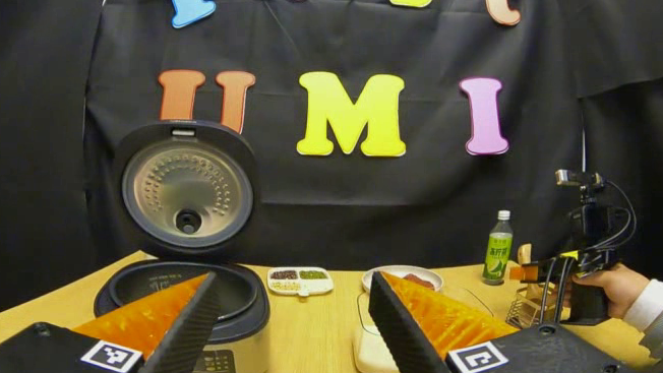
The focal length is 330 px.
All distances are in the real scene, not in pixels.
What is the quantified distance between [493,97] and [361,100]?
0.497m

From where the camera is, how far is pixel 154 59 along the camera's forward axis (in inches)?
35.71

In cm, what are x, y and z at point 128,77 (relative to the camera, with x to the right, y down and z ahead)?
(-68.7, -39.3, 88.0)

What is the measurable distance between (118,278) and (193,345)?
13.68 inches

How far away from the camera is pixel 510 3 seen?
101.8 cm

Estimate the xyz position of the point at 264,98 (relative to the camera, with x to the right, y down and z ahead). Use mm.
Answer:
(-214, -319, 988)

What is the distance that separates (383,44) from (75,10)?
3.652 feet

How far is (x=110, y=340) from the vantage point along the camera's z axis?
0.266 feet

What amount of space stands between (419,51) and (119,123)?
1.074m

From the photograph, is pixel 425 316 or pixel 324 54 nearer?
pixel 425 316

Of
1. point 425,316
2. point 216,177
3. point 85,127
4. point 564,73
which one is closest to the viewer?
point 425,316

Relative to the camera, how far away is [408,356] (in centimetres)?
10.3

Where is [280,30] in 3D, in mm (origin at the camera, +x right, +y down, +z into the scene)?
(-171, -594, 971)

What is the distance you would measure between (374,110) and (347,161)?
21.0 cm

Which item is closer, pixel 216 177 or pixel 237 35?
pixel 216 177

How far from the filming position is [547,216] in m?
1.019

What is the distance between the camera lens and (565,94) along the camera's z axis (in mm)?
996

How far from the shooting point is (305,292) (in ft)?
2.332

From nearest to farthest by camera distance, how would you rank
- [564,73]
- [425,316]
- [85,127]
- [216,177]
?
[425,316]
[216,177]
[85,127]
[564,73]

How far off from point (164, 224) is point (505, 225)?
29.22 inches

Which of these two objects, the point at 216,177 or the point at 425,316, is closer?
the point at 425,316

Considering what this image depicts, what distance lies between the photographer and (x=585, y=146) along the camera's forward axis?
3.246 ft

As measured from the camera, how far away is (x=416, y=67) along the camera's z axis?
1029 millimetres
